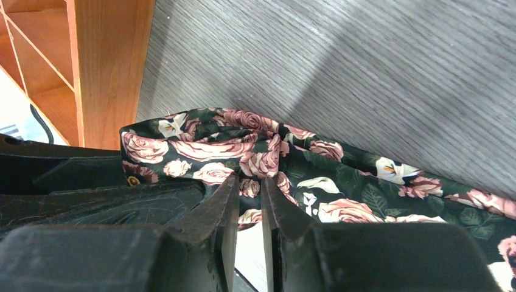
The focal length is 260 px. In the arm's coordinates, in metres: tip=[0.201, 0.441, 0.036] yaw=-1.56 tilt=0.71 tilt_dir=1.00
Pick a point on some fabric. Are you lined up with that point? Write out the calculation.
Fabric: pixel (352, 187)
Going straight down, the gripper lands at: (249, 181)
Offset right in the picture ≈ 0.052 m
Offset up in the picture ≈ 0.009 m, after correcting for the viewing angle (in raw pixels, the point is below the landing spot)
Picture right, in the arm's axes = (cos(yaw), sin(yaw)) = (cos(-1.56), sin(-1.56)) = (0.011, -1.000)
Picture up, in the arm's axes = (-sin(yaw), cos(yaw)) = (1.000, 0.011)
Move = offset right × picture right + offset up × picture up = 0.052 × (0.011, -1.000) + 0.009 × (1.000, 0.011) = (0.010, -0.052) m
Goal = tip + move = (0.201, 0.441) + (0.010, -0.052) = (0.211, 0.389) m
Length of the move = √(0.010² + (-0.052)²) = 0.053 m
Lined up (within 0.02 m)? 0.053 ≥ 0.02, so no
